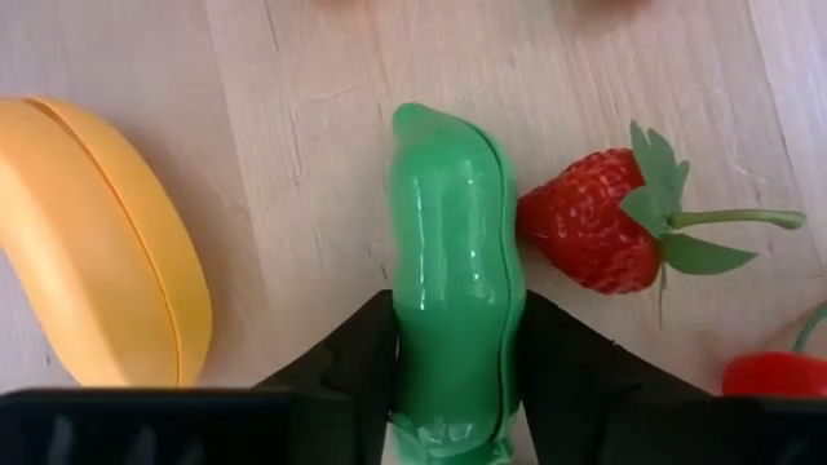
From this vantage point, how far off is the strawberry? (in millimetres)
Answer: Approximately 80 mm
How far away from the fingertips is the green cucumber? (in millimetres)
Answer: Approximately 29 mm
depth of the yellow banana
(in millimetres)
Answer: Approximately 84 mm
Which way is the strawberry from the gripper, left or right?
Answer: Right
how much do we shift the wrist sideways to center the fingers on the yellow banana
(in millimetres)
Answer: Left 73 mm
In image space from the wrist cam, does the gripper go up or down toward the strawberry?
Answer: Up
